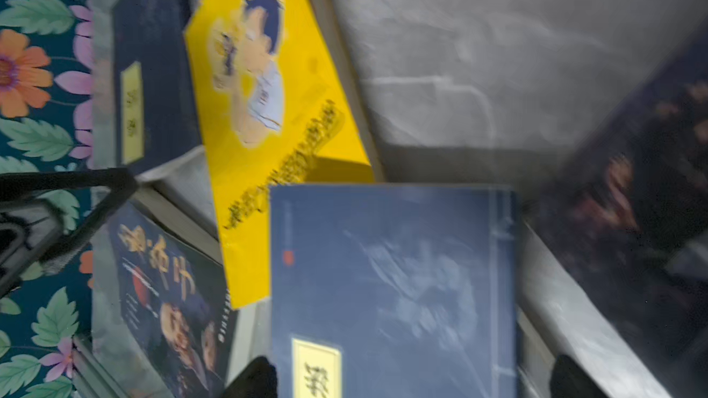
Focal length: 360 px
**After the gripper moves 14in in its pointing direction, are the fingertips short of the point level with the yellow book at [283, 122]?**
no

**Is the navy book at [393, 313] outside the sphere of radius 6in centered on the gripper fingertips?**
no

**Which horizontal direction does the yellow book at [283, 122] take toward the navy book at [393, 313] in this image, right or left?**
right

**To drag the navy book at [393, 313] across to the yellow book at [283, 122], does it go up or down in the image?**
up

